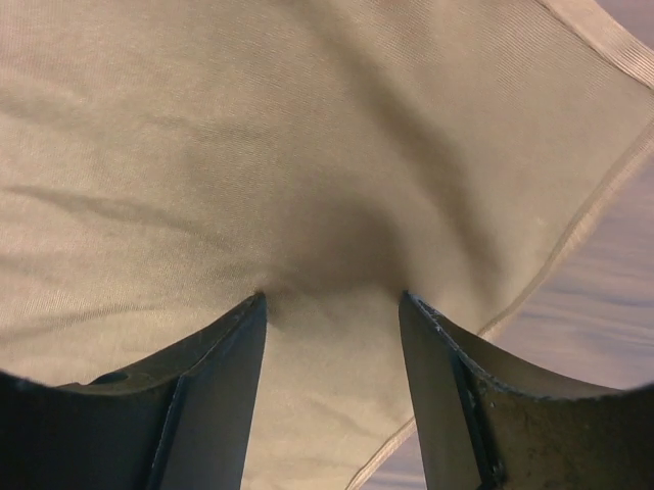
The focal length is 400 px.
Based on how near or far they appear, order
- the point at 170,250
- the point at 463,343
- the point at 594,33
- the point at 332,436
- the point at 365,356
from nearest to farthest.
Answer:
the point at 463,343
the point at 594,33
the point at 170,250
the point at 365,356
the point at 332,436

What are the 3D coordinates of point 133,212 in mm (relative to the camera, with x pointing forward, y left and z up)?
(132, 67, 13)

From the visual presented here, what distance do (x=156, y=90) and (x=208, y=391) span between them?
86 millimetres

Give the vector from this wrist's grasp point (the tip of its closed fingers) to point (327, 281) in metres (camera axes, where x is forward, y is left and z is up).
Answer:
(0.005, 0.002, 0.006)

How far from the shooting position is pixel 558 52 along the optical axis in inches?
4.58

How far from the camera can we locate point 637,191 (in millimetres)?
146

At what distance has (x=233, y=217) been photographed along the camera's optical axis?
0.137 meters

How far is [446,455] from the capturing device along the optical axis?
0.085 m

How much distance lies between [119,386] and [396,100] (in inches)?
4.12

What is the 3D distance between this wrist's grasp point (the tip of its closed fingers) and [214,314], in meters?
0.047

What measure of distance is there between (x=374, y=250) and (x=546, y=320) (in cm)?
8.9

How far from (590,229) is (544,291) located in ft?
0.102

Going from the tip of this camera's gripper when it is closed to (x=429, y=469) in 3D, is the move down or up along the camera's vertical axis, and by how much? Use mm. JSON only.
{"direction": "down", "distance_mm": 37}

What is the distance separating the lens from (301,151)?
12.9 centimetres

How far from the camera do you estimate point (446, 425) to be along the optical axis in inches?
3.34

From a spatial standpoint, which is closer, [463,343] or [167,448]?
[167,448]

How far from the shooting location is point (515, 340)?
182 millimetres

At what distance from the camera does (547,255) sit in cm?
15.7

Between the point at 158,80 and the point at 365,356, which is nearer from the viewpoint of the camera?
the point at 158,80

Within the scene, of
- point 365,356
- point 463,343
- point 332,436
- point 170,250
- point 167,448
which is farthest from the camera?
point 332,436

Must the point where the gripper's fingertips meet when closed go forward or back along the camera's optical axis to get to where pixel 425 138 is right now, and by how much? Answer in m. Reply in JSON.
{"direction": "back", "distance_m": 0.020}

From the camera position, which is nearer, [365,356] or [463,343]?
[463,343]

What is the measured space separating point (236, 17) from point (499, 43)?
0.074m

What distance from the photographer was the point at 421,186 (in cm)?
13.8

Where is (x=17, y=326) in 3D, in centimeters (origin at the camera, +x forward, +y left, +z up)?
(14.6, 11.7, -2.8)

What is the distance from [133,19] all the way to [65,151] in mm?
45

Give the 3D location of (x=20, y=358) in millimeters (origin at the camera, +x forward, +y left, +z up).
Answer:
(155, 122, -42)
